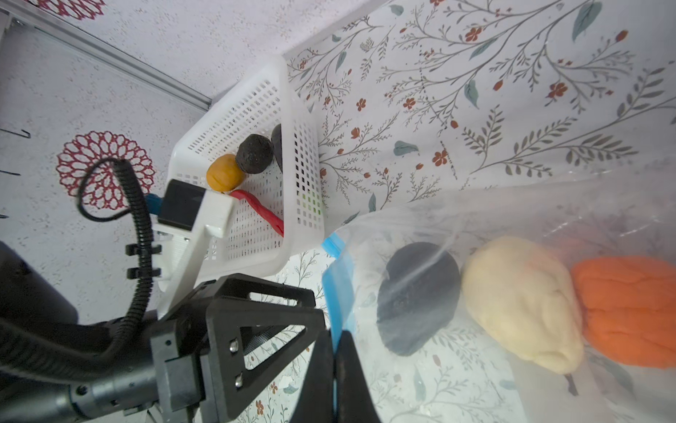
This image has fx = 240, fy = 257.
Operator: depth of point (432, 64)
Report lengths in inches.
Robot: 11.4 inches, roughly.
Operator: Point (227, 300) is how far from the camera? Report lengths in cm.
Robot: 16.0 centimeters from the camera.
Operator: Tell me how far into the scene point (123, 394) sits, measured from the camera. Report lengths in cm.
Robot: I'd estimate 15.4 centimeters.
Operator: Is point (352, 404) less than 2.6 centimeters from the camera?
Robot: no
